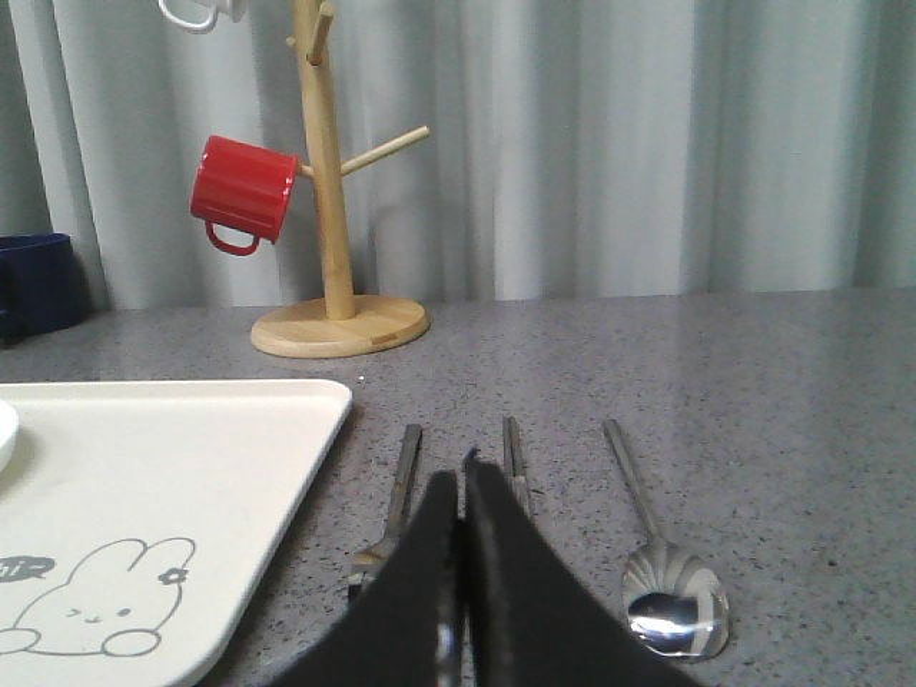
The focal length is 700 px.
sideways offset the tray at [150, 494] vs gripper left by 6.1 inches
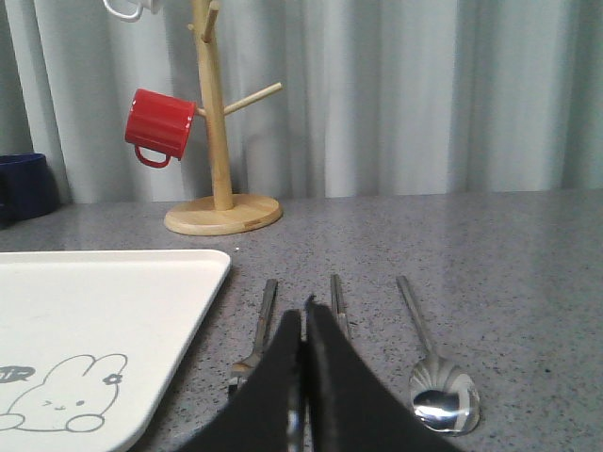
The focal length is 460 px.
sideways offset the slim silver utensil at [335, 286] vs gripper right by 1.1 inches
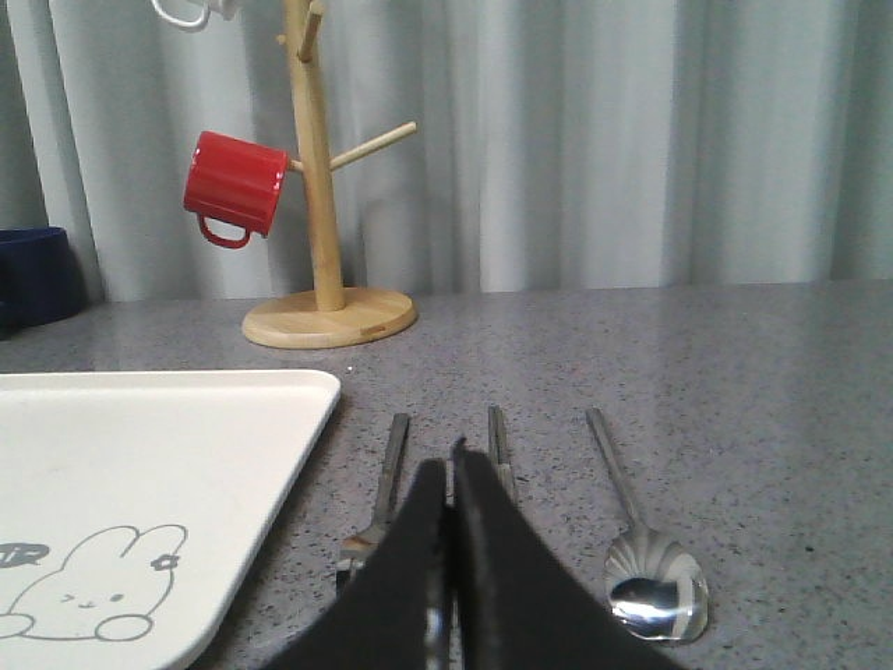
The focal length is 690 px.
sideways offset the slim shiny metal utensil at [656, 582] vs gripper right by 3.0 inches
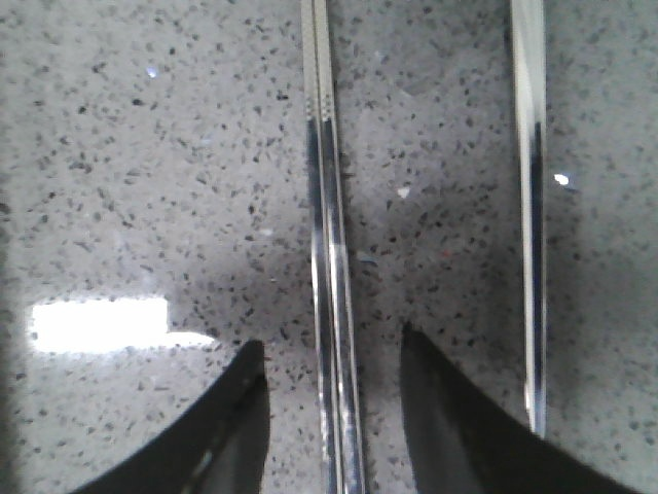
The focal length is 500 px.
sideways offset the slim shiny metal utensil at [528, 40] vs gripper right by 2.1 inches
